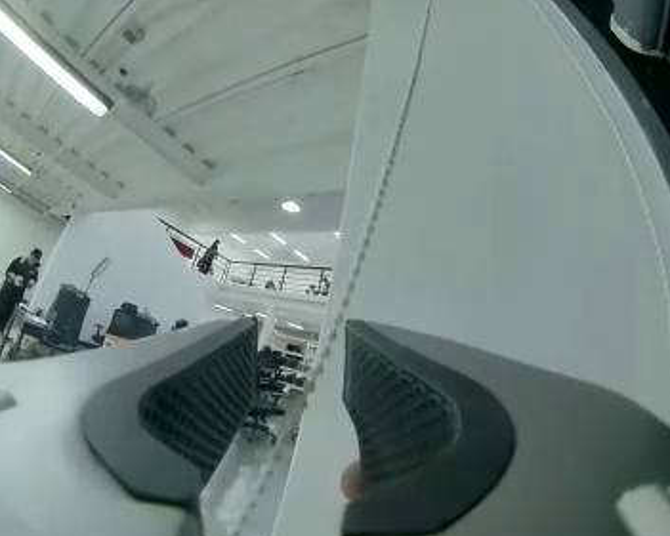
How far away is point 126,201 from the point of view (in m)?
2.709

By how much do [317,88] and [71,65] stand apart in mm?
1380

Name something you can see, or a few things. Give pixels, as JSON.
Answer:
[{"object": "chain", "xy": [388, 163]}]

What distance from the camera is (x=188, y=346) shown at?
8.3cm

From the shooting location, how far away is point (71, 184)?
9.467ft

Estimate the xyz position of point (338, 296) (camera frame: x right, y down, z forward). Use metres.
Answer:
(0.003, 0.020, 0.210)

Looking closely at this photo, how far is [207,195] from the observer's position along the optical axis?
2150mm

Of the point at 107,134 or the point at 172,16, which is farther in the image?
the point at 107,134

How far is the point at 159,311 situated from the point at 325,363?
4.688 metres

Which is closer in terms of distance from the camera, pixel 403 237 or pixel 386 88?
pixel 403 237

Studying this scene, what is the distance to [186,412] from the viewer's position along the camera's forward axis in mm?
76

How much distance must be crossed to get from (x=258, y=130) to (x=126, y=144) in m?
1.409

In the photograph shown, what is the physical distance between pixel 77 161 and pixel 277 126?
2.662 m

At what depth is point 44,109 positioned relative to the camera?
1.626m

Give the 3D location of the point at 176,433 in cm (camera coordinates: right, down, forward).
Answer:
(-4.2, 4.8, 7.2)

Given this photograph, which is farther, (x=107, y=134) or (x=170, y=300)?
(x=170, y=300)

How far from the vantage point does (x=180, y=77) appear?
1269 millimetres

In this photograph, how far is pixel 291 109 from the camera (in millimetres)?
1457
